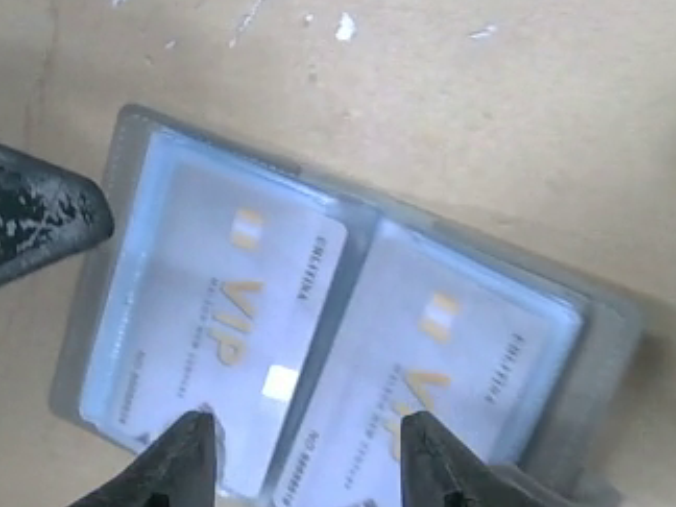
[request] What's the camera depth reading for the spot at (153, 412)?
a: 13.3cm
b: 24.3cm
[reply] b: 24.3cm
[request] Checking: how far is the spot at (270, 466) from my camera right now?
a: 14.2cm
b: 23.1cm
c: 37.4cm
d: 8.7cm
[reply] b: 23.1cm
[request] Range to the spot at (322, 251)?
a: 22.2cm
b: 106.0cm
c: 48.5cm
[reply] a: 22.2cm
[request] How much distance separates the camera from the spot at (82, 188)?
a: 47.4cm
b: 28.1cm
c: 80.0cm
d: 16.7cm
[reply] d: 16.7cm
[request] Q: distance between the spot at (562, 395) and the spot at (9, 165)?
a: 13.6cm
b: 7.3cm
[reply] a: 13.6cm
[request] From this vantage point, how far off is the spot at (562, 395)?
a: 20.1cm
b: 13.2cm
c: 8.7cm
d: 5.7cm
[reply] a: 20.1cm
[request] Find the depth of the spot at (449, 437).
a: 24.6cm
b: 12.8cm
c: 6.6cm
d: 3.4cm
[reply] b: 12.8cm
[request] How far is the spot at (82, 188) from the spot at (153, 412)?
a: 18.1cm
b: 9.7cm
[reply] b: 9.7cm
